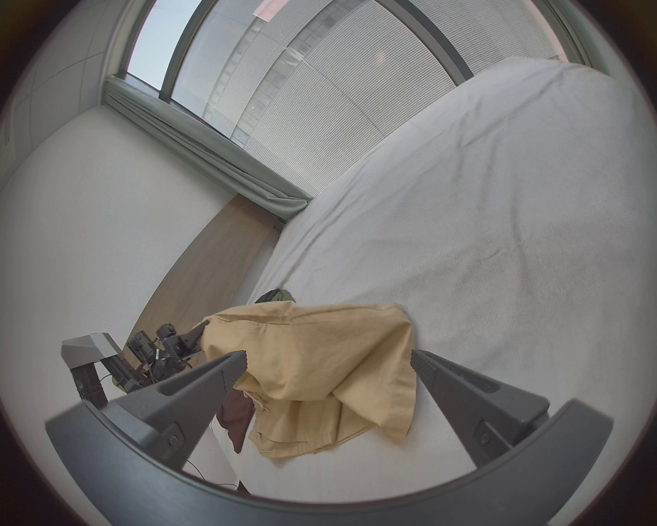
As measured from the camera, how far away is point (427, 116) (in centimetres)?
57.5

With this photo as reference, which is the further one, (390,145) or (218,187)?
(218,187)

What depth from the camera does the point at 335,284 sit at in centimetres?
40.7

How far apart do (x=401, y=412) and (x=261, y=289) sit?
843mm

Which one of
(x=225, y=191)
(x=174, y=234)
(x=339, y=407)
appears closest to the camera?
(x=339, y=407)

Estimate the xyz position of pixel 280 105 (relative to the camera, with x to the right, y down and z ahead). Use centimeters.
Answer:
(-31.3, -103.7, 91.3)

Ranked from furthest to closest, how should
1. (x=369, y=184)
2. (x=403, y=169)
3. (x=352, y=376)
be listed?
(x=369, y=184), (x=403, y=169), (x=352, y=376)

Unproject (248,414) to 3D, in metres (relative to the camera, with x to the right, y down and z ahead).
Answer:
(-0.201, 0.382, 0.340)

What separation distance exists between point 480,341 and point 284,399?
26.3cm

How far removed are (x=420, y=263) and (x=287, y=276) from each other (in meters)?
0.522

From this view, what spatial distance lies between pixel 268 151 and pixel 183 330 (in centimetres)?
129.2

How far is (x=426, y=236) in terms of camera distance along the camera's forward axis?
0.905ft

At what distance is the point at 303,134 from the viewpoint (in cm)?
104.8

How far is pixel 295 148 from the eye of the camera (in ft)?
3.688

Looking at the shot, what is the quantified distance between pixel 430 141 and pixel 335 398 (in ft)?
2.249

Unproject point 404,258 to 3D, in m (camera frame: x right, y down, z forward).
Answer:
(0.131, -0.008, 0.290)

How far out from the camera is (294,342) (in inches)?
8.34

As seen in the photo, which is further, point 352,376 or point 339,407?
point 339,407

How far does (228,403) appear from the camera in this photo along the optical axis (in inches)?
15.45

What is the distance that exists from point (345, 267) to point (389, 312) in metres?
0.225

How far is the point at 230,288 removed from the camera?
3.188 ft

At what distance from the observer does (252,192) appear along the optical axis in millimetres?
1194

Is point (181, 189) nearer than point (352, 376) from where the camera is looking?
No
